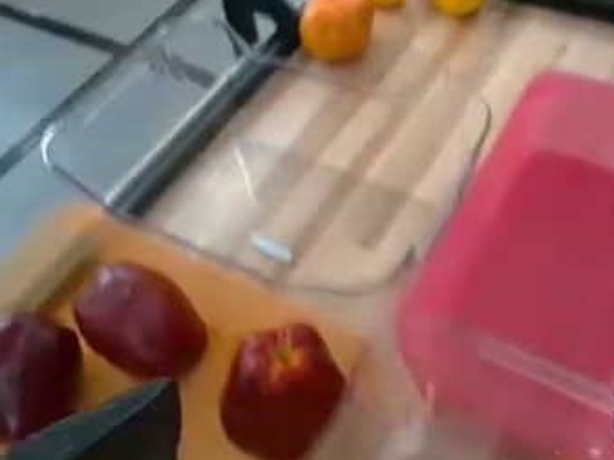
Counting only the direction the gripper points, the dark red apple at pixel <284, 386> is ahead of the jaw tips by 16.9 centimeters.
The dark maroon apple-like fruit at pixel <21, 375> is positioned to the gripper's left.
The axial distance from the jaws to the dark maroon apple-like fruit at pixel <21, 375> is 21.4 centimeters.
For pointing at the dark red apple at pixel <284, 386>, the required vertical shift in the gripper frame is down.
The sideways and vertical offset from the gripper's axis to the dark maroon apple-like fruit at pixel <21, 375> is 20.5 centimeters left and 10.1 centimeters down.
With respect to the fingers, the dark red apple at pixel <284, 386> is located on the left.
